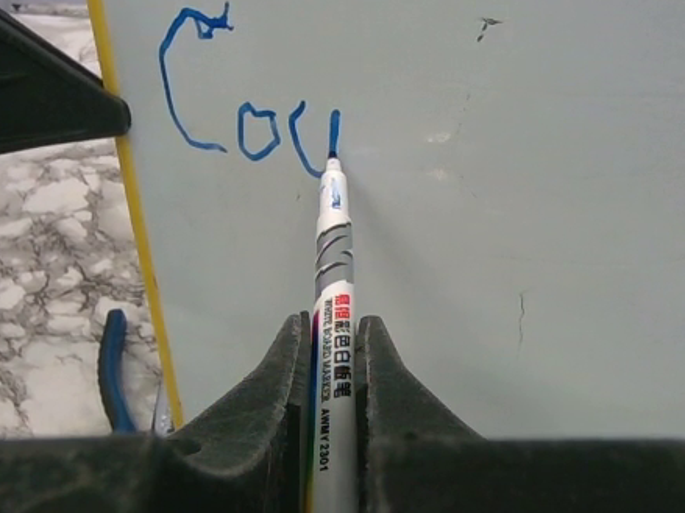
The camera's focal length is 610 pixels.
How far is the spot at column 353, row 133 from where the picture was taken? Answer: 19 cm
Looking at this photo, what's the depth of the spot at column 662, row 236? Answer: 16 cm
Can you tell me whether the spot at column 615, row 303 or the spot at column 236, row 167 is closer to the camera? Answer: the spot at column 615, row 303
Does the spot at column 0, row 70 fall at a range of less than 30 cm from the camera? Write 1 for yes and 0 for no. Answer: 1
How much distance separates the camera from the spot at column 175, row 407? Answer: 29 cm
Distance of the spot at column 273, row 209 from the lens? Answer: 21 cm
